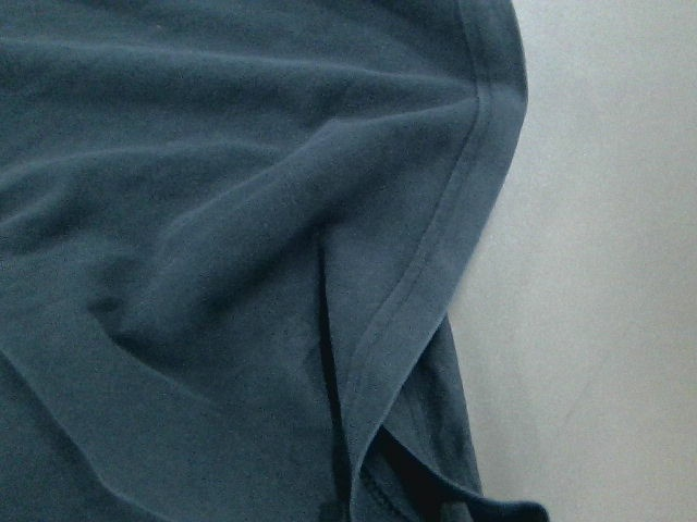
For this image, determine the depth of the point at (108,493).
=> The point at (108,493) appears at a camera distance of 6.9 inches.
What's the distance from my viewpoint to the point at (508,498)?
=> The camera sees the point at (508,498) at a depth of 7.7 inches.
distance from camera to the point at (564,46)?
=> The distance from the camera to the point at (564,46) is 10.2 inches.
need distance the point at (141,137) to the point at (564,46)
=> The Euclidean distance from the point at (141,137) to the point at (564,46) measures 8.5 inches.
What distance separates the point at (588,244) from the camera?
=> The range from the camera to the point at (588,244) is 9.0 inches.
